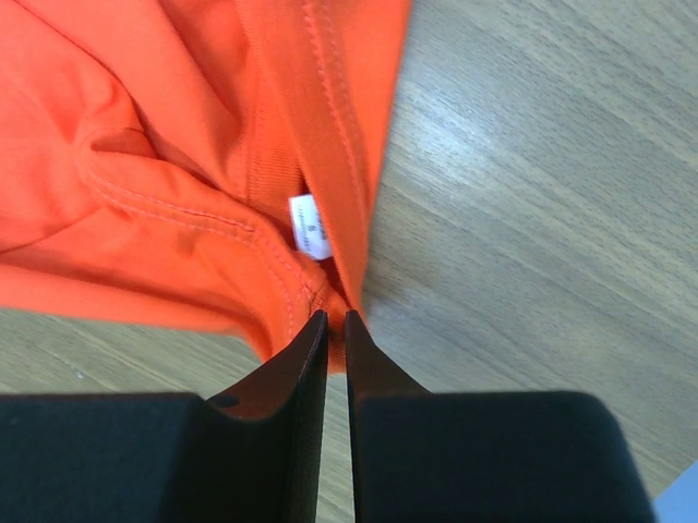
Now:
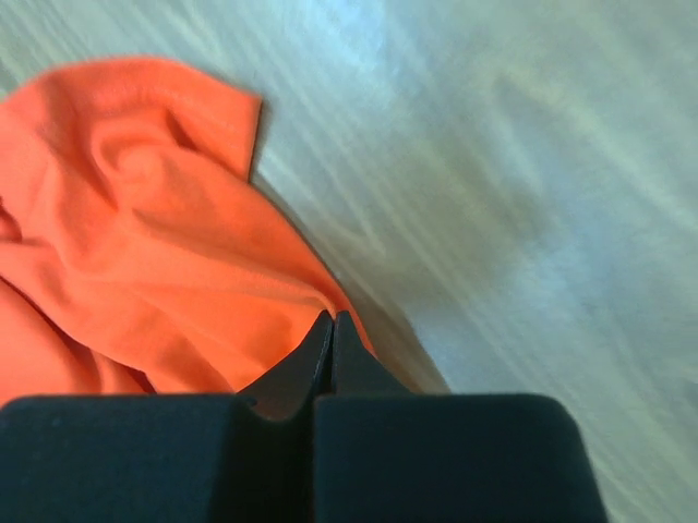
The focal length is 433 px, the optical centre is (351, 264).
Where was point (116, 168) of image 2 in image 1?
out of view
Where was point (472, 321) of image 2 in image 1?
out of view
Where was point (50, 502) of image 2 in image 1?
on the gripper
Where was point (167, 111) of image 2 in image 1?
out of view
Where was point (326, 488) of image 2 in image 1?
on the gripper
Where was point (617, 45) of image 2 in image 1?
out of view
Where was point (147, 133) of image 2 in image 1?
out of view
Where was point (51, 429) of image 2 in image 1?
on the gripper
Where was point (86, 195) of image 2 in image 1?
out of view
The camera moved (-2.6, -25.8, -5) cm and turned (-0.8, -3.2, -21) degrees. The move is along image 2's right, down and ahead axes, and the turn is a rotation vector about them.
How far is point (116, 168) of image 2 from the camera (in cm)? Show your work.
In image 1: out of view, so can't triangulate
Estimated depth ≈ 15.9 cm
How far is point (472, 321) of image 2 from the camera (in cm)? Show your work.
In image 1: out of view, so can't triangulate
Estimated depth ≈ 17.3 cm
